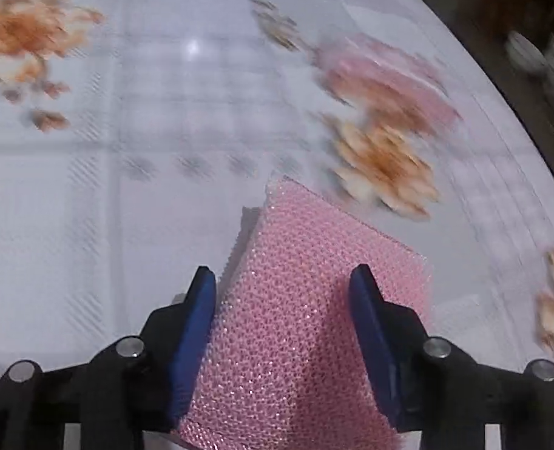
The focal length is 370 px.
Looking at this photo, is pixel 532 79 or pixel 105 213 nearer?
pixel 105 213

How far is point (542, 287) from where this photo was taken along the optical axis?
20.7 cm

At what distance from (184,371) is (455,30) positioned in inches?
42.13

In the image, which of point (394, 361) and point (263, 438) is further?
point (263, 438)

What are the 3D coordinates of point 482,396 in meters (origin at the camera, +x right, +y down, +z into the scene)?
(0.040, 0.035, 0.061)

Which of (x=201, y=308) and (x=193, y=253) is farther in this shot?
(x=193, y=253)

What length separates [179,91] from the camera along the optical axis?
19.0 cm

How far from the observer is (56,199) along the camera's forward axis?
0.454ft

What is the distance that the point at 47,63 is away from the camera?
170 millimetres

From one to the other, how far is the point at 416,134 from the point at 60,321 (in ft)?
0.766

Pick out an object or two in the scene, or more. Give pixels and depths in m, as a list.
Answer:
- pink scouring sponge [307, 326]: 0.116 m
- table [35, 156]: 0.143 m

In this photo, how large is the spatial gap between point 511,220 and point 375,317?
0.642 feet

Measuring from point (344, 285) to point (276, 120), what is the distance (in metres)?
0.110

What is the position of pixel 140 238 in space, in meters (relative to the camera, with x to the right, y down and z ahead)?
(-0.055, 0.006, 0.144)

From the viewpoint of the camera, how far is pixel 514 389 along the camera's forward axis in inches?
2.59

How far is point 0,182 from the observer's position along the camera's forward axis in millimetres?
131

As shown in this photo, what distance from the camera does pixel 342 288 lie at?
5.01 inches

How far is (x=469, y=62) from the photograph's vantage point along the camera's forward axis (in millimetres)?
346
